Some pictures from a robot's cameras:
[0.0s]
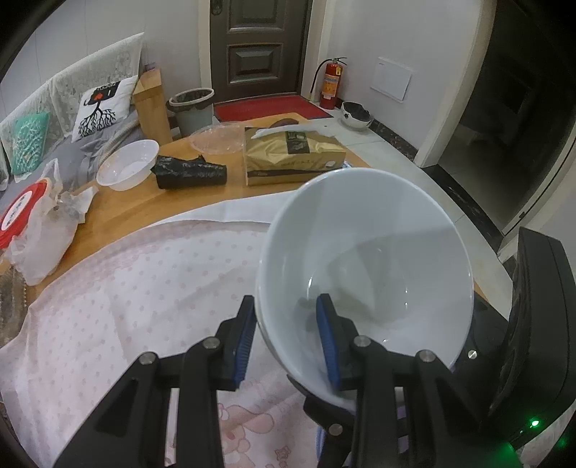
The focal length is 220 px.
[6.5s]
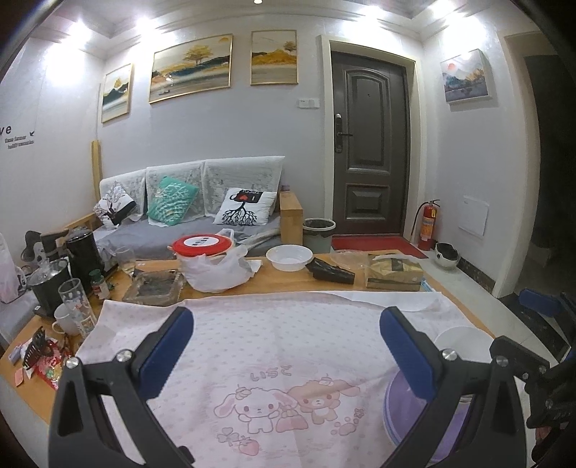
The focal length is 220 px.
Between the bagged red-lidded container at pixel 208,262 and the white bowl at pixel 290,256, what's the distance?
Approximately 296 millimeters.

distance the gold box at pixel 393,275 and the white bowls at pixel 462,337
About 303 millimeters.

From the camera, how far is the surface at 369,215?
2192 millimeters from the camera.

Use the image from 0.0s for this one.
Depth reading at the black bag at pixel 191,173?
Roughly 309 millimeters.

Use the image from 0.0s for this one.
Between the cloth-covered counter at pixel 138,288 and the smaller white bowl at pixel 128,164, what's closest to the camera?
The nearer one is the cloth-covered counter.

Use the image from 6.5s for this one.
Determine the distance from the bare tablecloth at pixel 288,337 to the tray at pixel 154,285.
My estimate is 406 millimeters.

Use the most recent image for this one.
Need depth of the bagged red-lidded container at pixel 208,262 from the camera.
I'd say 510 millimeters.

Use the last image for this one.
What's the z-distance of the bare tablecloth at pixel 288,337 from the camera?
Its depth is about 400 millimeters.

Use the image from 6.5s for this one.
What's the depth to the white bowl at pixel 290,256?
Close to 725 millimeters.

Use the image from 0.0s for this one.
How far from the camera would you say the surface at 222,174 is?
About 323 millimeters.

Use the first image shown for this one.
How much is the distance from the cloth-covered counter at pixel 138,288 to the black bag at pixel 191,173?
188 millimeters

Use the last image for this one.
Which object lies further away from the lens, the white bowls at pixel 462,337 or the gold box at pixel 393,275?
The more distant is the gold box.

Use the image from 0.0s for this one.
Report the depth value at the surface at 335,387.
That's 68 millimeters.

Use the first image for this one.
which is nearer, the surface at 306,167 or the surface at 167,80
The surface at 306,167, it seems.

